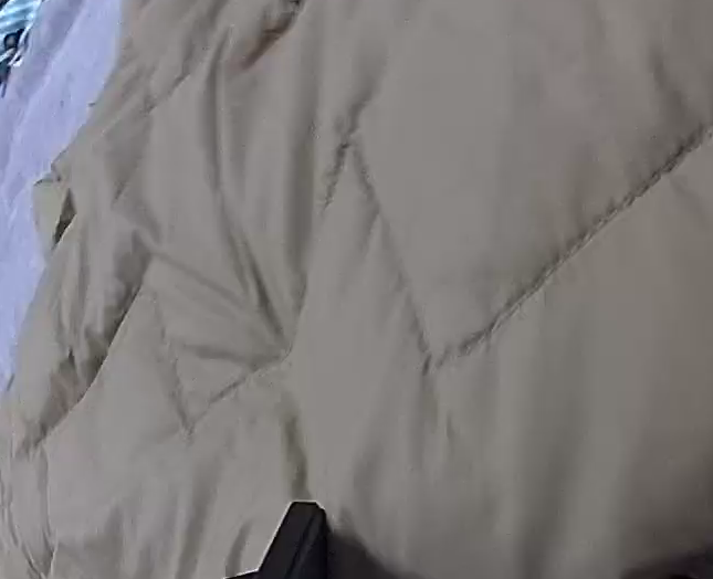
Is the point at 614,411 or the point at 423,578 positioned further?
the point at 423,578

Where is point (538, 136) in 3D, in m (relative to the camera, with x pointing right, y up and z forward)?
(0.027, 0.023, 0.098)

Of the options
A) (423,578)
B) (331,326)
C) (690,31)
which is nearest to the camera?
(690,31)

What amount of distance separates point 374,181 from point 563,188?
0.134 feet

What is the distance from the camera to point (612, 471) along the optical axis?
8.6cm

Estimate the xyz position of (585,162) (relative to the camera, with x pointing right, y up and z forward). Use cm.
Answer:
(3.2, 1.8, 9.2)

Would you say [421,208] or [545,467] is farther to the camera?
[421,208]

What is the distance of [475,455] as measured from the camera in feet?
0.328

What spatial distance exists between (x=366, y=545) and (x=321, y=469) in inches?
0.71

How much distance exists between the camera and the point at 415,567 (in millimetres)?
107

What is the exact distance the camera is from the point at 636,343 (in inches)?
3.32

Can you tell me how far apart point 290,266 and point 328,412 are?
34mm

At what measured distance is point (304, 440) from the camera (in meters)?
0.131

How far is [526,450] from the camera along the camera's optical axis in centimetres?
9.5

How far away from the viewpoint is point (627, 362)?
85 millimetres

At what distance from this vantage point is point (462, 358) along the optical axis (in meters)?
0.105

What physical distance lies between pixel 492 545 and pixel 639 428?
30mm

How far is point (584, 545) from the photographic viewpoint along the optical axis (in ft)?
0.291

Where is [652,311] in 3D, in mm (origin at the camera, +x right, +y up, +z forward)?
(38, -2, 83)

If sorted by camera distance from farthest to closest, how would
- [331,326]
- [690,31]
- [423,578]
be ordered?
[331,326] > [423,578] > [690,31]

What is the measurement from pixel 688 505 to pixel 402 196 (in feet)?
0.228

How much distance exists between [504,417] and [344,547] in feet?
0.135
